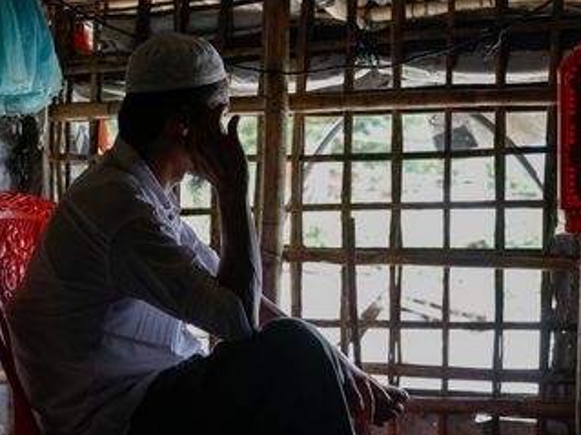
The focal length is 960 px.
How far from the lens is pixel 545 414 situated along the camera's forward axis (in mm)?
3049

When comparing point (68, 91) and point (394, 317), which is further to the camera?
point (68, 91)

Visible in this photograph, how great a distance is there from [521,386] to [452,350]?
0.89 ft

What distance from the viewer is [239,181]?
209 cm

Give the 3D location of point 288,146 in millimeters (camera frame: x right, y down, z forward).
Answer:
(-1, -264, 3633)

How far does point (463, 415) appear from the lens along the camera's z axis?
3.21 m

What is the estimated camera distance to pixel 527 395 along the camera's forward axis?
3.13 m

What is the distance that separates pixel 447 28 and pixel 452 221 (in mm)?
698

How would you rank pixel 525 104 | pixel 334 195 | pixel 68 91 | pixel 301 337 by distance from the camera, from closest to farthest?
pixel 301 337
pixel 525 104
pixel 68 91
pixel 334 195

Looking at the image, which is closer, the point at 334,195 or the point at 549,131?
the point at 549,131

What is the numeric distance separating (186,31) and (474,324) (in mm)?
1659

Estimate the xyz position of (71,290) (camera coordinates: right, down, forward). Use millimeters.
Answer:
(-459, 157, 2088)

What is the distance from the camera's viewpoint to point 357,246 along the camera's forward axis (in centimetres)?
347

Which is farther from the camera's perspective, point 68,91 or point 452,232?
point 68,91

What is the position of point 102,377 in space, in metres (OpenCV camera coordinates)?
(-0.39, 0.34, 2.06)

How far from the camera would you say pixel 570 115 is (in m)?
2.87

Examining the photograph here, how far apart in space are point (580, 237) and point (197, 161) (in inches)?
53.0

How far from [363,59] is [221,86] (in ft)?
4.81

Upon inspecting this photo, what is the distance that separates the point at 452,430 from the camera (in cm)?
323

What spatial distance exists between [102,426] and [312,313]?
1.57m

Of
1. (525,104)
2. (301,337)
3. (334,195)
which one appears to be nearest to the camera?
(301,337)

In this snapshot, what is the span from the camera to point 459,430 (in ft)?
10.5

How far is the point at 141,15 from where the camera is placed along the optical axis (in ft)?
13.1
